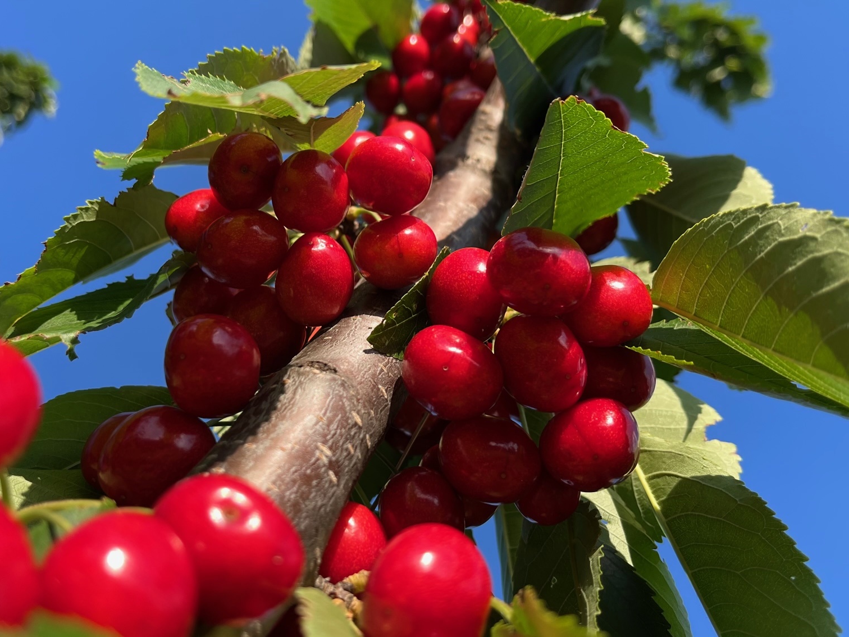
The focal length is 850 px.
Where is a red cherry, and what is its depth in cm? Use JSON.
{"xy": [233, 545], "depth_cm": 11.0}
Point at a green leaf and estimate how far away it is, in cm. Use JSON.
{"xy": [83, 253], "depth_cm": 21.5}
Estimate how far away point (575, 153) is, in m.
0.178
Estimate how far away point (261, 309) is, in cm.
18.6
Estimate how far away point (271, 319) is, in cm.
18.6
